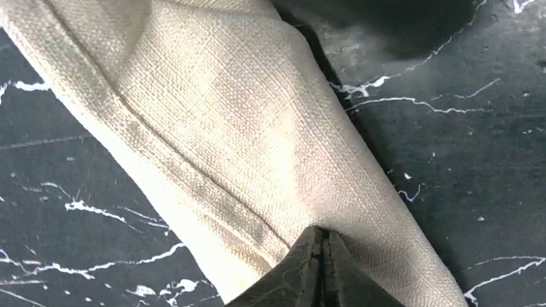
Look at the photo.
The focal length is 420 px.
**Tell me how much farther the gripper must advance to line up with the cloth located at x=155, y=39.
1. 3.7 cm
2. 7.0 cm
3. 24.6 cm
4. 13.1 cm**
1

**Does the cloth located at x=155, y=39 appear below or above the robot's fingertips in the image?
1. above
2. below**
1

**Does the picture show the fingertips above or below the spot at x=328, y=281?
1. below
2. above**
2

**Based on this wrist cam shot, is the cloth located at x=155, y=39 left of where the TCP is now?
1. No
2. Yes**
2

